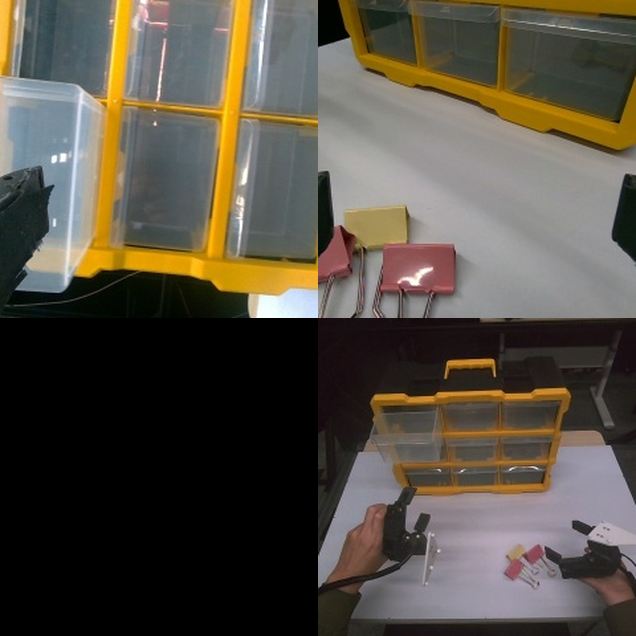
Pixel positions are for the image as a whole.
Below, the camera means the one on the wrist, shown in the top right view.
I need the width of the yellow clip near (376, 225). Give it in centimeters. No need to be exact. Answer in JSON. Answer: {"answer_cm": 3}
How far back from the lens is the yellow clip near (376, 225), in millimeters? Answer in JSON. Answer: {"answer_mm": 188}
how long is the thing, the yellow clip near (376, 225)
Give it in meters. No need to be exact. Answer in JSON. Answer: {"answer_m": 0.04}
